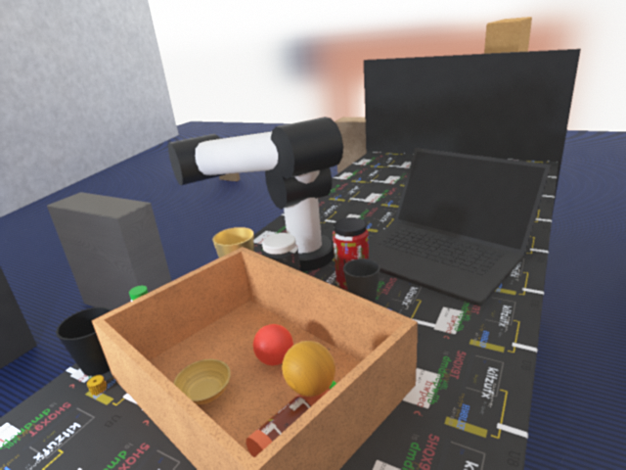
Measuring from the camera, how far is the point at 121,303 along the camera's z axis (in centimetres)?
197.2

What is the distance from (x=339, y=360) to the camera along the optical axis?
0.71 meters

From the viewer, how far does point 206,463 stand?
51.7 centimetres

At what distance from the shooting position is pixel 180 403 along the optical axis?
50.6 centimetres

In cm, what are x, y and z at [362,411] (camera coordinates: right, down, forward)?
(6.3, 22.6, 55.0)

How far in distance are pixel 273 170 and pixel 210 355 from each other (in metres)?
0.40

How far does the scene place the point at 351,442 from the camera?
0.55 meters

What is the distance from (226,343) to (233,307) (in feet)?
0.33

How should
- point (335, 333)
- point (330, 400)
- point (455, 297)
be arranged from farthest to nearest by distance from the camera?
point (455, 297)
point (335, 333)
point (330, 400)

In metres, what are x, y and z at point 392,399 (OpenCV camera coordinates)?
(0.113, 0.234, 0.609)

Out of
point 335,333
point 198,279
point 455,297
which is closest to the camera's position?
point 335,333

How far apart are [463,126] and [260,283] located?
1151 millimetres

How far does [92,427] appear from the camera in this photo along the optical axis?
63.7cm

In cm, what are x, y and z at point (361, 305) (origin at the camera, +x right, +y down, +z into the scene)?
(7.4, 10.7, 65.5)

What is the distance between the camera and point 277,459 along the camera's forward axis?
0.44m

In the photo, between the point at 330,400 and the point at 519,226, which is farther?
the point at 519,226

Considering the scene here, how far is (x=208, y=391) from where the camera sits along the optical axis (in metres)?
0.67

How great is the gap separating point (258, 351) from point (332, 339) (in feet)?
0.43

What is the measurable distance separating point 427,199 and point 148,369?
2.609 ft

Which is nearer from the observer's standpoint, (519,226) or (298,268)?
(298,268)

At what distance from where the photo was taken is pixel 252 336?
791 mm

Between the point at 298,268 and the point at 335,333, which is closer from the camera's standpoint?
the point at 335,333

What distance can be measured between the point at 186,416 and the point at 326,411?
165mm
